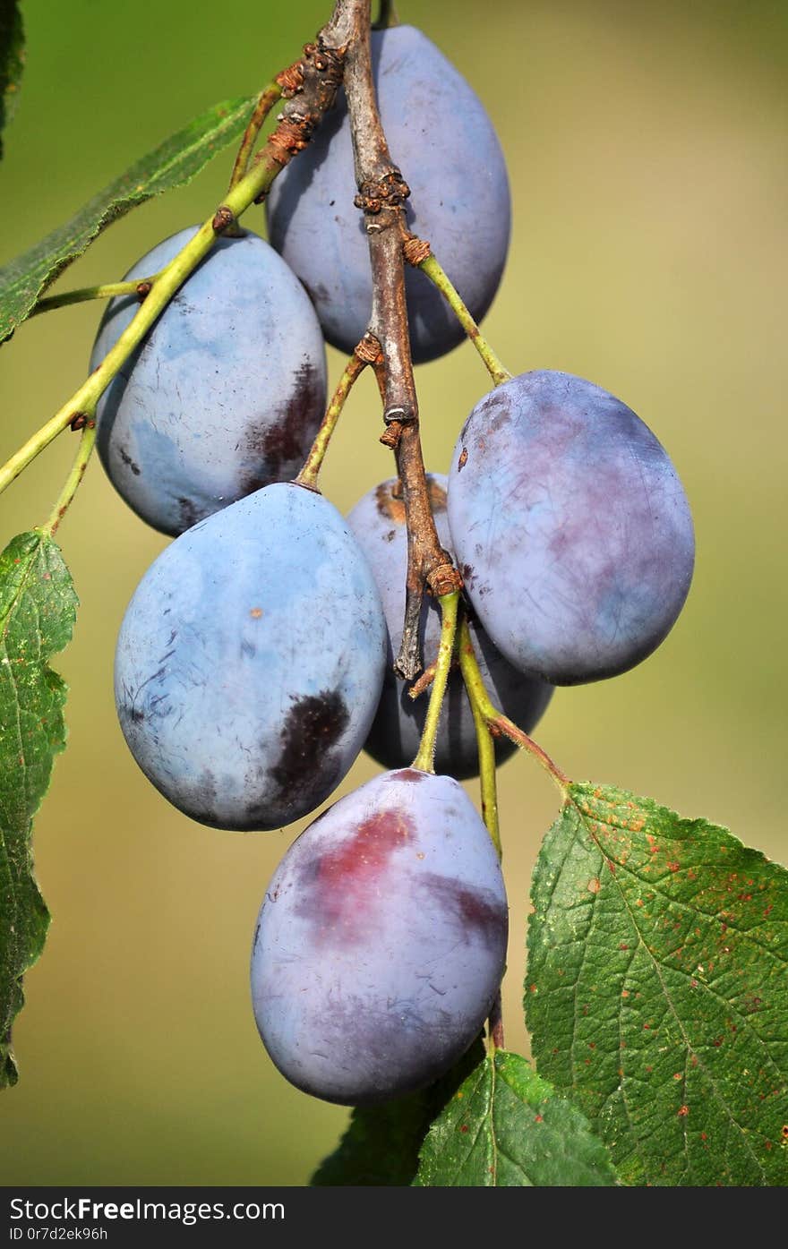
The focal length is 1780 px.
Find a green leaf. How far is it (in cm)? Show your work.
Pixel: (512, 1134)
Endpoints: (432, 1124), (604, 1150)
Span in the image = sqrt((604 - 432)**2 + (1150 - 1124)**2) = 174 px
Physical span ~ 2.2 cm
Depth = focal length * physical span / span in the image = 1780 * 2.2 / 174 = 22.5 cm
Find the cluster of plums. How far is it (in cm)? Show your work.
Pixel: (332, 588)
Endpoints: (363, 1098), (377, 34)
Span in the image = sqrt((377 - 363)**2 + (1098 - 34)**2) = 1064 px
Physical span ~ 13.7 cm
Depth = focal length * physical span / span in the image = 1780 * 13.7 / 1064 = 22.9 cm
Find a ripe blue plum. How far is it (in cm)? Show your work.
Pixel: (252, 661)
Endpoints: (215, 825), (293, 483)
Span in the image = sqrt((293 - 215)**2 + (825 - 483)**2) = 351 px
Physical span ~ 4.5 cm
Depth = focal length * physical span / span in the image = 1780 * 4.5 / 351 = 22.8 cm
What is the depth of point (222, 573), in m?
0.23
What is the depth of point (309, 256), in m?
0.27
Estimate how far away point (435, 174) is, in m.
0.27
